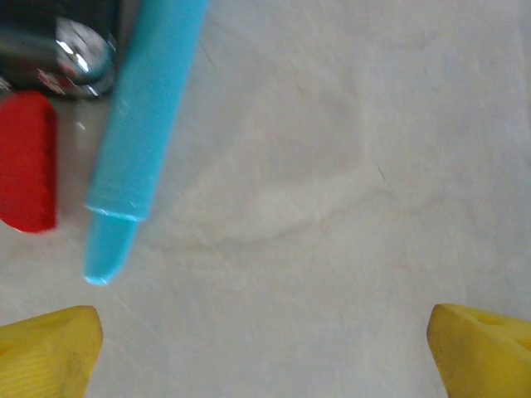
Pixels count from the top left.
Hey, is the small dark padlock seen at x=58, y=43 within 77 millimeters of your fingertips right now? No.
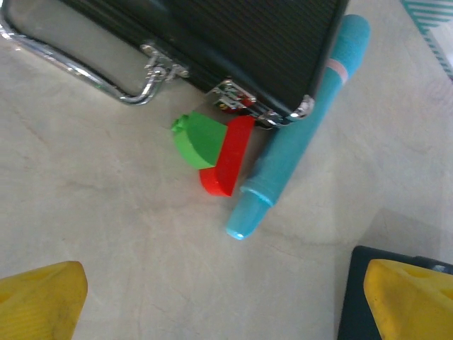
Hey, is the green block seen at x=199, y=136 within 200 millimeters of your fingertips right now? Yes.
